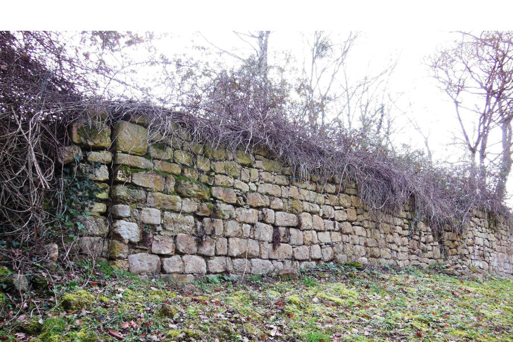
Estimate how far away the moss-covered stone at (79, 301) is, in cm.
314.8
